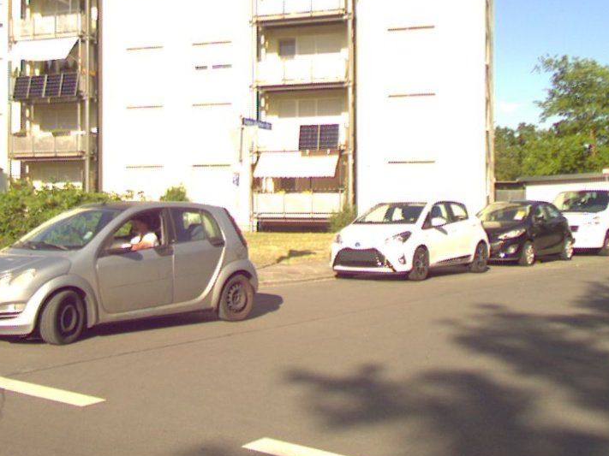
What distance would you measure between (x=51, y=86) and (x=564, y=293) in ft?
98.2

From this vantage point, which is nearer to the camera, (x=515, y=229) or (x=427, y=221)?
(x=427, y=221)

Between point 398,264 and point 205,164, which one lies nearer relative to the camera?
point 398,264

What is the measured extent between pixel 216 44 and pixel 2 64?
11.6 metres

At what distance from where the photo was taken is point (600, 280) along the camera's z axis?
53.8ft

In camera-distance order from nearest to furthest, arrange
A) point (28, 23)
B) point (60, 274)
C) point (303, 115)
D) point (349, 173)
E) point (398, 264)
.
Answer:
point (60, 274), point (398, 264), point (349, 173), point (303, 115), point (28, 23)

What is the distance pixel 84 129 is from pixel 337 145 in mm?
13386

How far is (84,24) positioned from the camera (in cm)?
3909

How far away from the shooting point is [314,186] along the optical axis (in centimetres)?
3831

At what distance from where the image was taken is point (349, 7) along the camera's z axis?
35770 mm

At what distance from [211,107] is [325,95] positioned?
5.28 meters

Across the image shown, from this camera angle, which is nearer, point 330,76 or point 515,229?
point 515,229

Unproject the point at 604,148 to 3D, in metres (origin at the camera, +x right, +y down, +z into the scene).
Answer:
(21.61, -5.81, 66.42)

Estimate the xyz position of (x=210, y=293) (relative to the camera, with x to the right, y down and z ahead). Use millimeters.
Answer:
(-1112, 748, 9972)

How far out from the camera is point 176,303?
9697 millimetres

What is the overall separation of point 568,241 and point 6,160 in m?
29.1

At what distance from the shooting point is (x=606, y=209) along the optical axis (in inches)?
941

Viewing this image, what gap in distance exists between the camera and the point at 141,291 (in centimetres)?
925

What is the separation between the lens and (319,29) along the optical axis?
124 feet

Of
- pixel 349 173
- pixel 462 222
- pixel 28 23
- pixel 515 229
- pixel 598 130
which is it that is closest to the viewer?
pixel 462 222

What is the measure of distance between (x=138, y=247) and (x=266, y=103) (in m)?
29.8

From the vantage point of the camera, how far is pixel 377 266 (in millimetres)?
15408

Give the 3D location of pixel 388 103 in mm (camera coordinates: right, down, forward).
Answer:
(3466, -5201, 37060)
